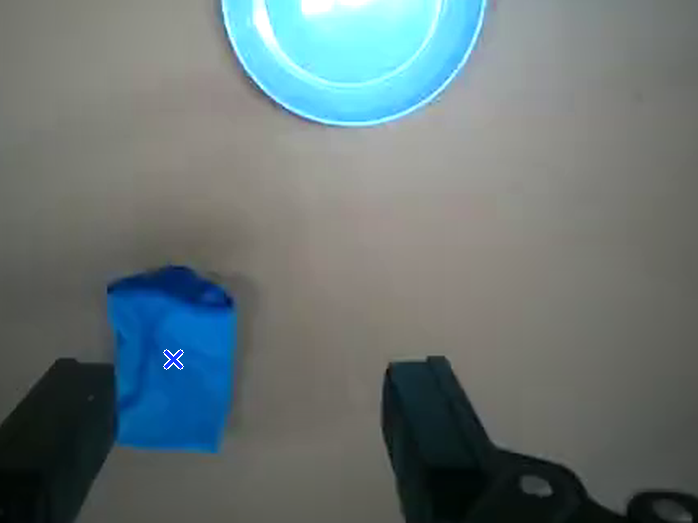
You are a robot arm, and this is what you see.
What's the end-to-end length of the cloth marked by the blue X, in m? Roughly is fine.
Roughly 0.15 metres.
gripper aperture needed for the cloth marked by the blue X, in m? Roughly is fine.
Somewhere near 0.10 metres.
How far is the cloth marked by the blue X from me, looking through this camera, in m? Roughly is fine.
0.50 metres from the camera.
